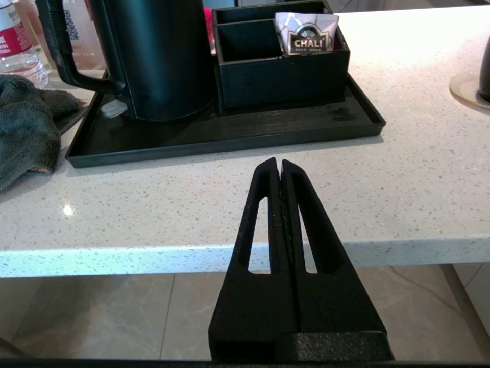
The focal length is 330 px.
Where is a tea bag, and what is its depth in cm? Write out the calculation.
Location: (305, 29)
Edges: (279, 33), (335, 33)
Apparent span = 335 - 279 = 56 px
Physical span ≈ 7.2 cm
Depth = focal length × physical span / apparent span = 330 × 7.2 / 56 = 42.4 cm
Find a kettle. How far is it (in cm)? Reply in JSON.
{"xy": [151, 31], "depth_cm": 34.9}
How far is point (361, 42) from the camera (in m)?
0.577
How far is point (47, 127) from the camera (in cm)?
38.7
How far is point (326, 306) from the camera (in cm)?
7.6
